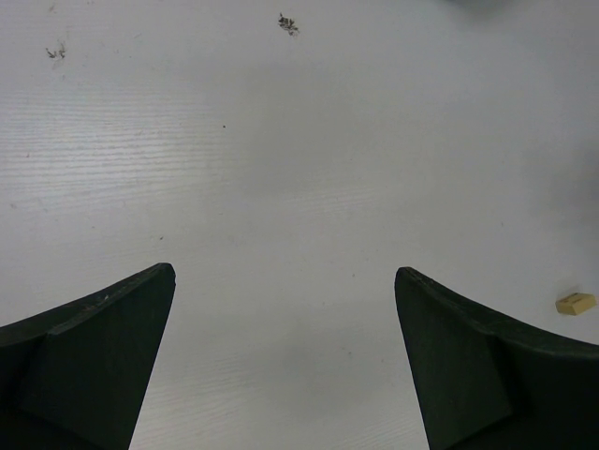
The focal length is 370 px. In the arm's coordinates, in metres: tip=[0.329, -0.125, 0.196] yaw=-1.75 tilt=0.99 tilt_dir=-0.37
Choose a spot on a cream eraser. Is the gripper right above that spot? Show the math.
Cream eraser: pixel (573, 305)
Going straight down, the gripper lands at: (231, 266)
Offset right in the picture ≈ 0.365 m
Offset up in the picture ≈ -0.041 m
Picture right, in the arm's axes = (cos(yaw), sin(yaw)) = (cos(-1.75), sin(-1.75)) = (-0.178, -0.984)
Picture up, in the arm's axes = (-sin(yaw), cos(yaw)) = (0.984, -0.178)
Move = offset right × picture right + offset up × picture up = 0.365 × (-0.178, -0.984) + (-0.041) × (0.984, -0.178) = (-0.105, -0.352) m
New position = tip + move = (0.329, -0.125) + (-0.105, -0.352) = (0.224, -0.477) m
Length of the move = √((-0.105)² + (-0.352)²) = 0.367 m
Lined up (within 0.02 m)? 0.367 ≥ 0.02, so no
